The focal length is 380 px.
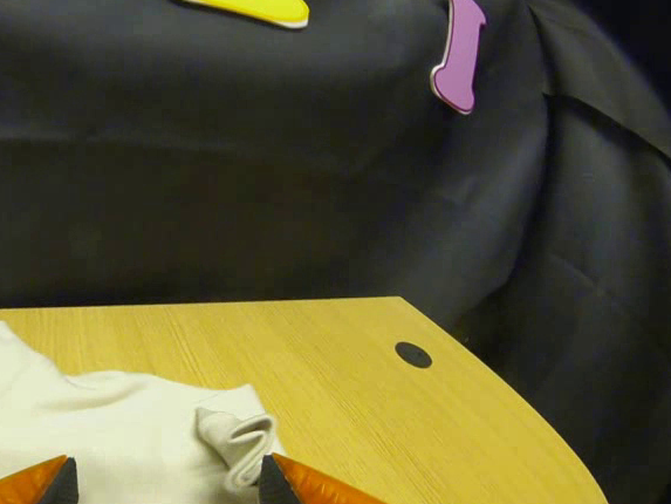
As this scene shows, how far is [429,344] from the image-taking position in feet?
1.59

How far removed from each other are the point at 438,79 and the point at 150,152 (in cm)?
40.9

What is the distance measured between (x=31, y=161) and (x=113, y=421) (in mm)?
252

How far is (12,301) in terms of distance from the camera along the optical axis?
25.8cm

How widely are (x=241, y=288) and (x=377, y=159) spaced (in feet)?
0.83

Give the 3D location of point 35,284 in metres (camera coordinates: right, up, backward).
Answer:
(-0.281, -0.026, -0.271)

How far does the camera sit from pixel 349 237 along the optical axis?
503 mm

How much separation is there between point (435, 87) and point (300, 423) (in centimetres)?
48.9

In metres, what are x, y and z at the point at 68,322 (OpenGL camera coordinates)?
(-0.239, -0.069, -0.270)

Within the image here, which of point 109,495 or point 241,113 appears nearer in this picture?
point 109,495

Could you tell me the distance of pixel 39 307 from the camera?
28.0 cm

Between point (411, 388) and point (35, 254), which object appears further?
point (411, 388)

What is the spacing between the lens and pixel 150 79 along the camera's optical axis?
10.66 inches

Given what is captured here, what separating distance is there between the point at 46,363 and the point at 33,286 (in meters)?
0.12

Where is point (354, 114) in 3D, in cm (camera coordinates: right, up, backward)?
(3.5, 17.8, -41.3)

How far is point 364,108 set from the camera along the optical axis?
418 millimetres

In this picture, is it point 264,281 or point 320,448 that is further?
point 264,281

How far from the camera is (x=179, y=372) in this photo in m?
0.27

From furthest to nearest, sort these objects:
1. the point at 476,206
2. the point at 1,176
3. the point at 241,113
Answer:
the point at 476,206 > the point at 241,113 > the point at 1,176

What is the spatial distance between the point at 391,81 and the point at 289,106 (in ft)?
0.50

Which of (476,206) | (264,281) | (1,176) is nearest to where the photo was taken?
(1,176)

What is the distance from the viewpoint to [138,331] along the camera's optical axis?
305mm

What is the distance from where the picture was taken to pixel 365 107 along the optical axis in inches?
16.51
